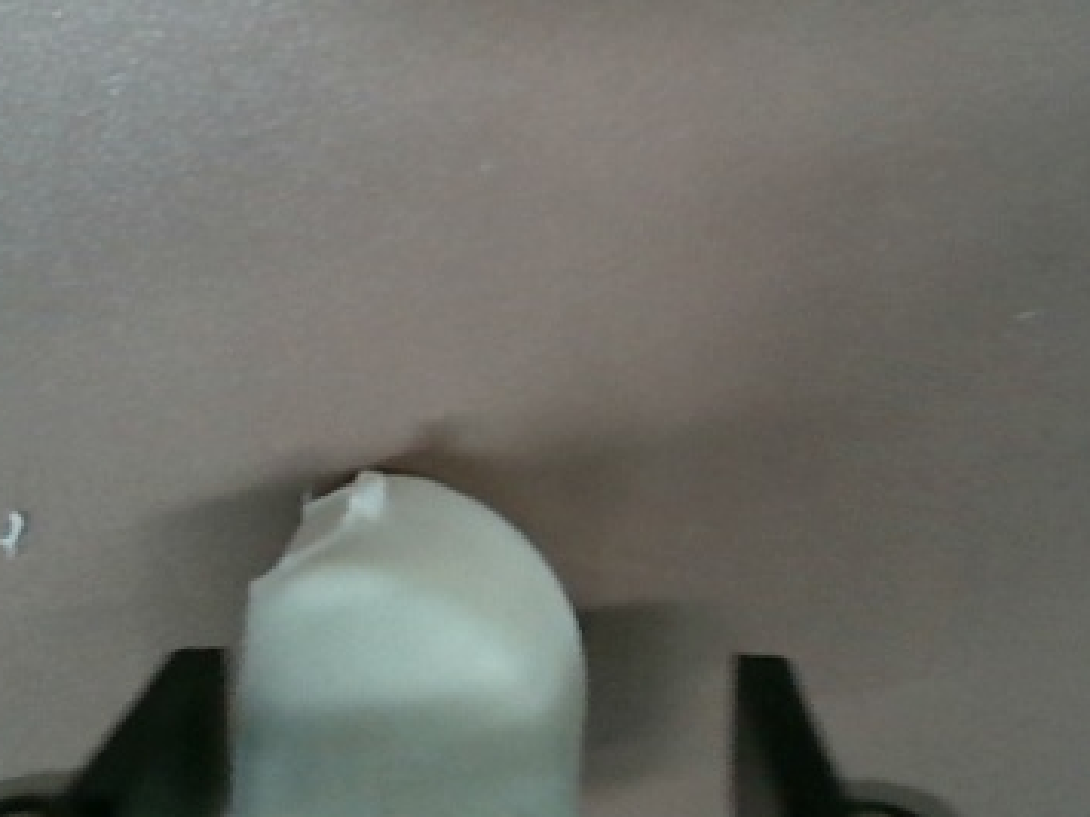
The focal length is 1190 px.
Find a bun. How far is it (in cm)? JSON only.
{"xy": [405, 748], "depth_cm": 13.8}
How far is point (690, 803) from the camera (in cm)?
18.1
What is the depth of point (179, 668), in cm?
14.7
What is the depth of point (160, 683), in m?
0.14
